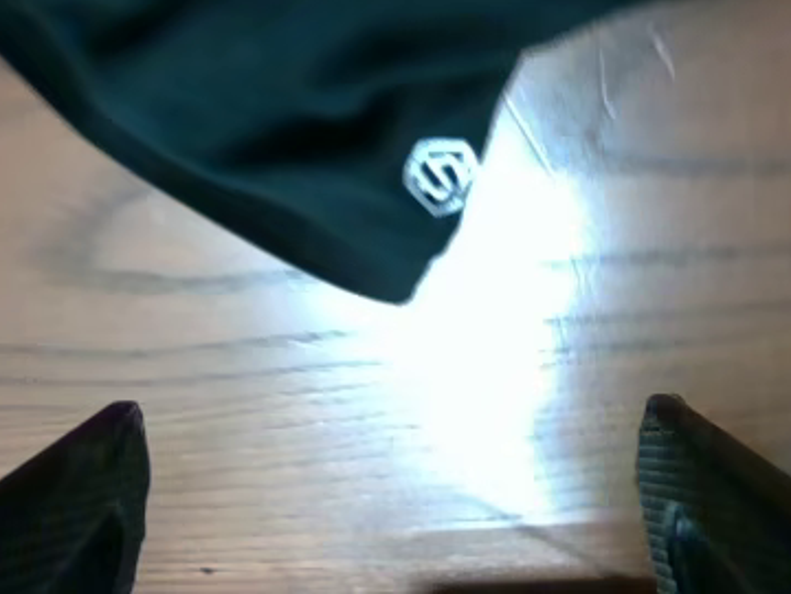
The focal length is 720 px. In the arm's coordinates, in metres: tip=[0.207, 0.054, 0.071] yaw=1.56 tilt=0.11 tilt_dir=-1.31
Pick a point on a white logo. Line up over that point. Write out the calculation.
White logo: at (440, 172)
Spot straight below the gripper: (422, 209)
Gap right in the image: about 0.003 m
Gap up in the image: about 0.008 m
Image right, in the arm's axes = (cos(yaw), sin(yaw)) = (cos(1.56), sin(1.56)) = (0.011, 1.000)
Image up, in the arm's axes = (-sin(yaw), cos(yaw)) = (-1.000, 0.011)
Move = gap right * image right + gap up * image up = 0.003 * (0.011, 1.000) + 0.008 * (-1.000, 0.011) = (-0.008, 0.003) m
New position = tip + move = (0.207, 0.054) + (-0.008, 0.003) = (0.199, 0.057) m
Length of the move = sqrt((-0.008)^2 + 0.003^2) = 0.009 m
Already lined up (within 0.02 m)? 0.009 < 0.02, so yes
